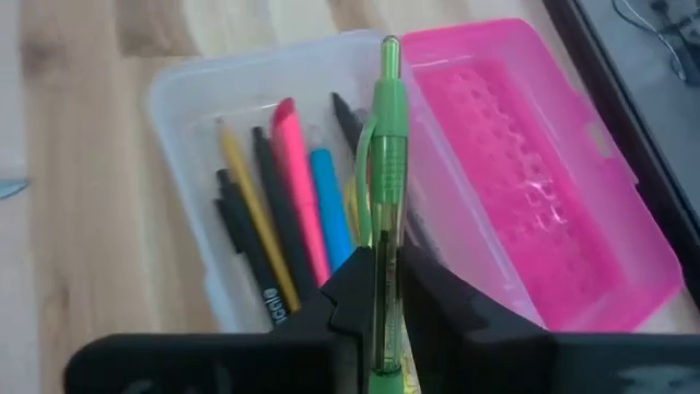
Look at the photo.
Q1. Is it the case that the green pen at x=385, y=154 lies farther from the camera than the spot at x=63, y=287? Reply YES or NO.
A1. NO.

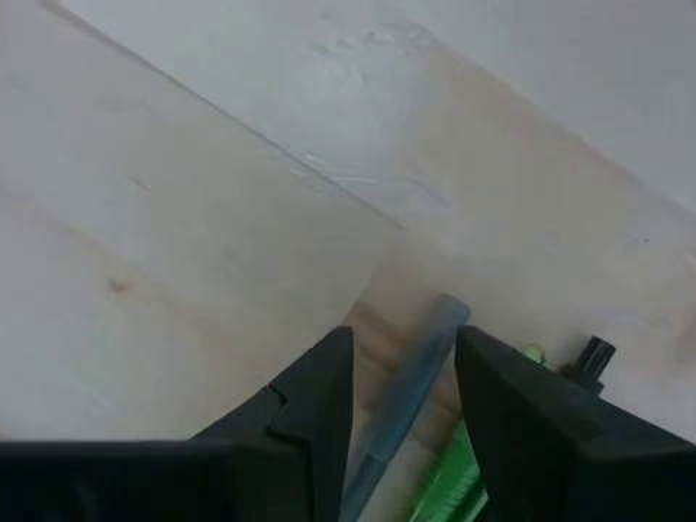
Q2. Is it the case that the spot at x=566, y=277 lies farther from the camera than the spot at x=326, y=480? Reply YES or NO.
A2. YES.

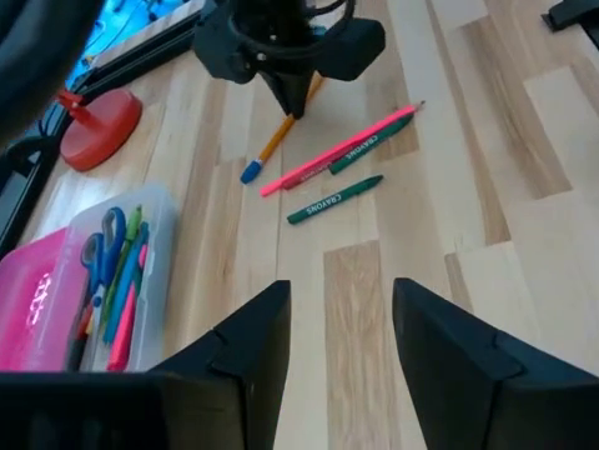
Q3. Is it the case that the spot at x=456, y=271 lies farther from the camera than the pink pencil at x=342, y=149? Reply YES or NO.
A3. NO.

